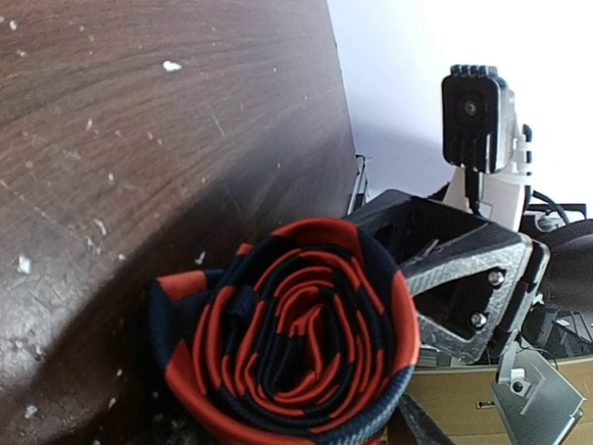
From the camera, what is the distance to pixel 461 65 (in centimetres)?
14.7

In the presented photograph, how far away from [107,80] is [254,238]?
0.09 meters

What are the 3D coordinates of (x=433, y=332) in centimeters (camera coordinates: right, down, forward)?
(5.7, 4.5, 13.1)

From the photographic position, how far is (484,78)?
0.14m

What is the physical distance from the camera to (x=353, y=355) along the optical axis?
8.1 centimetres

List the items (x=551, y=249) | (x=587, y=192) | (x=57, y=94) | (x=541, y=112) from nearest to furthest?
(x=57, y=94) < (x=551, y=249) < (x=541, y=112) < (x=587, y=192)

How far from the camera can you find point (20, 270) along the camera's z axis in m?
0.05

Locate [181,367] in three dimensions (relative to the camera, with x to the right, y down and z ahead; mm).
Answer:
(-28, 35, 75)

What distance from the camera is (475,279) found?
139 millimetres

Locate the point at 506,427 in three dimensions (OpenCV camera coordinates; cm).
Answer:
(48.8, 46.6, 59.1)

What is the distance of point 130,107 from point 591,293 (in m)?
0.25

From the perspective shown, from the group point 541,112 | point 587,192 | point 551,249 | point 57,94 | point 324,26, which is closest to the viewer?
point 57,94

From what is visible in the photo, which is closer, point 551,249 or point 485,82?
point 485,82

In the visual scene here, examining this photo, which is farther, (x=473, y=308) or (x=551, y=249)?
(x=551, y=249)

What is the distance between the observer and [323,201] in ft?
0.90

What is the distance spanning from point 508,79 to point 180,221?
514mm

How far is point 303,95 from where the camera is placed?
242mm

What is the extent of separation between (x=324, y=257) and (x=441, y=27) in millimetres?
454

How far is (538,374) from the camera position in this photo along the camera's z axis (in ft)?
1.91

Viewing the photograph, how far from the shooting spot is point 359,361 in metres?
0.08

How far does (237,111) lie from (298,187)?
8.3 cm

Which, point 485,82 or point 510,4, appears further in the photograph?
point 510,4

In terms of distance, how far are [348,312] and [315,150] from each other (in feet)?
0.63
